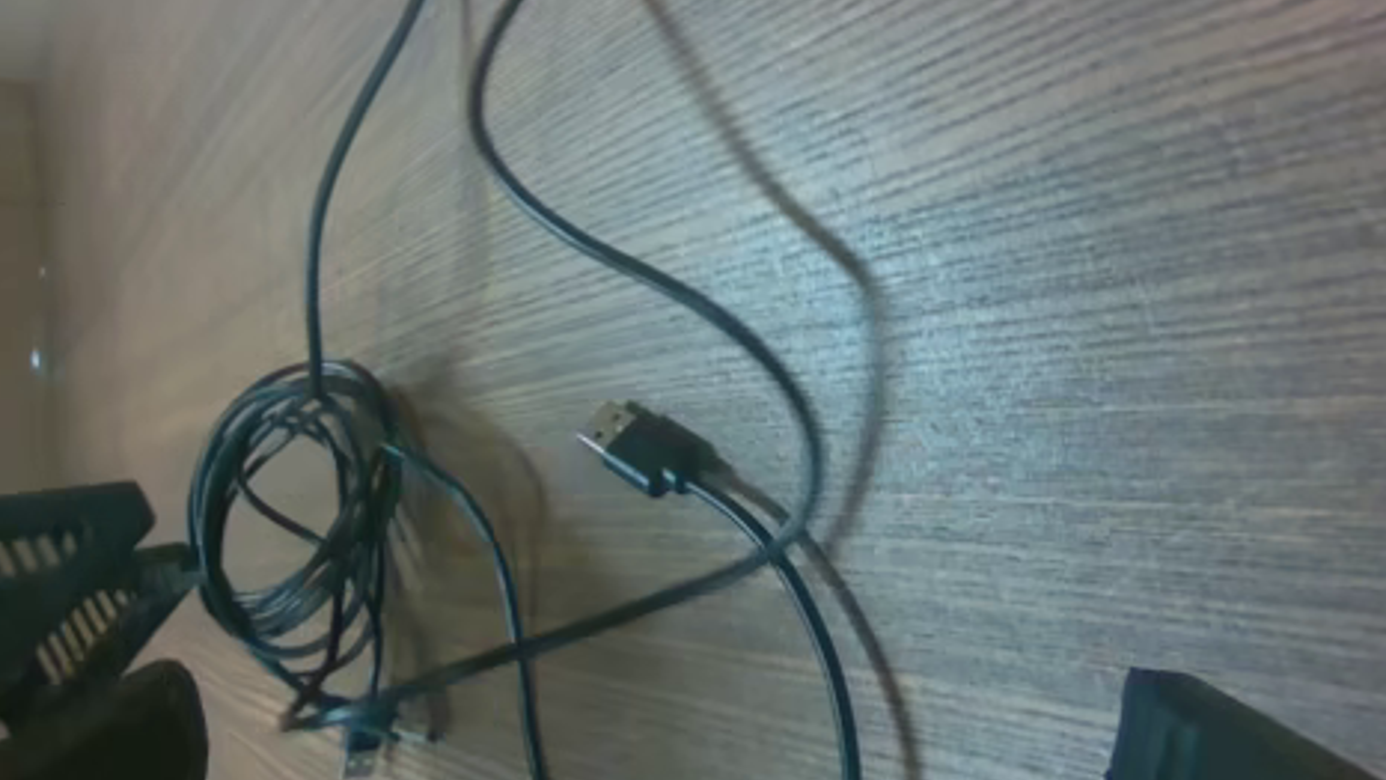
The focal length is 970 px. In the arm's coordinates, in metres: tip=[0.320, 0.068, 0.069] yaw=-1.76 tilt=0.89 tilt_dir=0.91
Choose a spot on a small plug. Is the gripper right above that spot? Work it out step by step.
Small plug: pixel (661, 456)
Spot straight below the gripper: (1067, 563)
Error right in the picture: about -0.093 m
Error up in the picture: about 0.006 m
Picture right, in the arm's axes = (cos(yaw), sin(yaw)) = (cos(-1.76), sin(-1.76)) = (-0.188, -0.982)
Picture up, in the arm's axes = (-sin(yaw), cos(yaw)) = (0.982, -0.188)
Move = error right * picture right + error up * picture up = -0.093 * (-0.188, -0.982) + 0.006 * (0.982, -0.188) = (0.023, 0.090) m
Goal = tip + move = (0.320, 0.068) + (0.023, 0.090) = (0.343, 0.158) m
Distance to move = sqrt(0.023^2 + 0.090^2) = 0.093 m
Lined up (within 0.02 m)? 0.093 >= 0.02, so no
